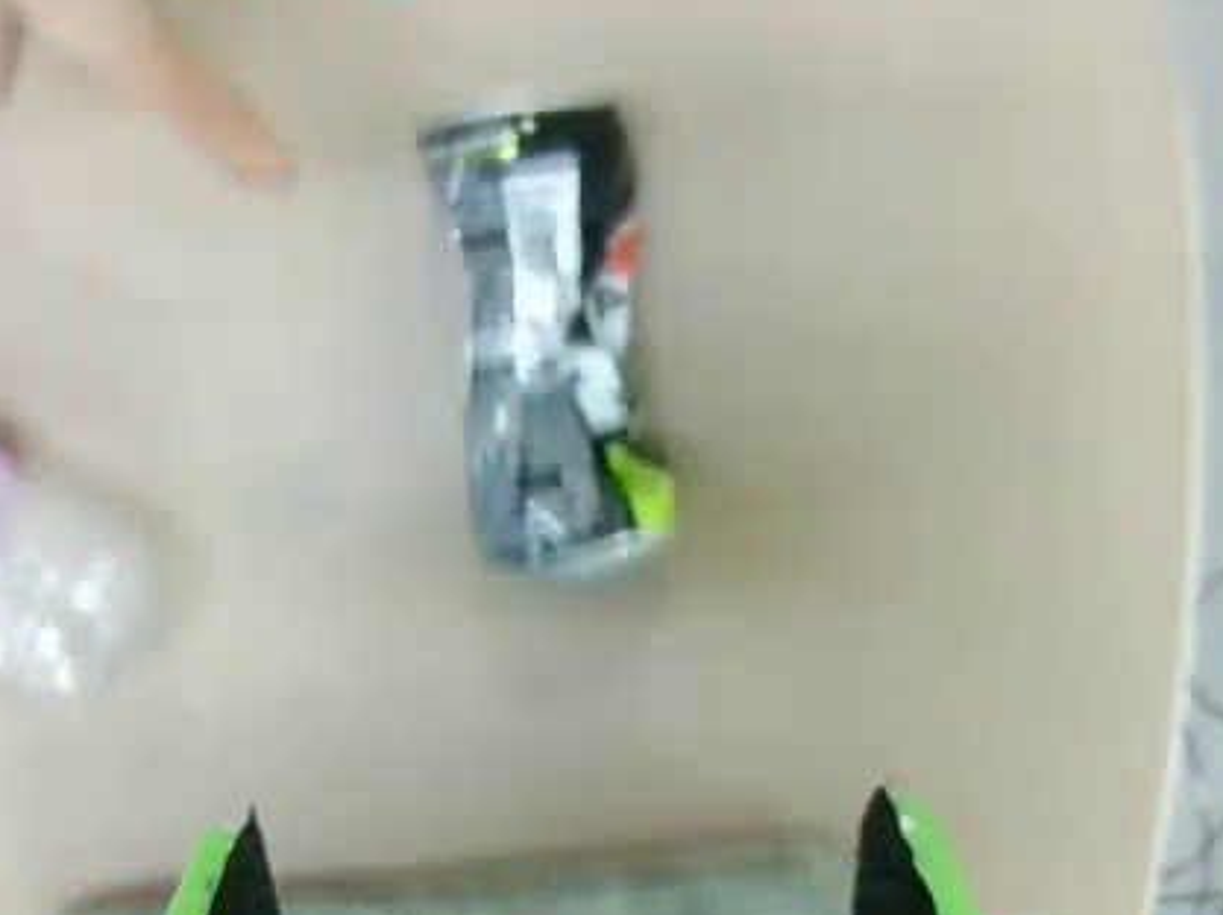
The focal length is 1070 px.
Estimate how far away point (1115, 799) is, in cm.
30.2
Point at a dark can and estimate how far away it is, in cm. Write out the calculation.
Location: (546, 344)
Opposite edges: (522, 111), (586, 575)
Apparent span = sqrt((586 - 522)^2 + (575 - 111)^2) = 468 px
Actual span: about 11.0 cm
Depth = focal length * actual span / apparent span = 1070 * 11.0 / 468 = 25.1 cm
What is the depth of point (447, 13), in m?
0.26
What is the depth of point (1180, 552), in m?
0.28
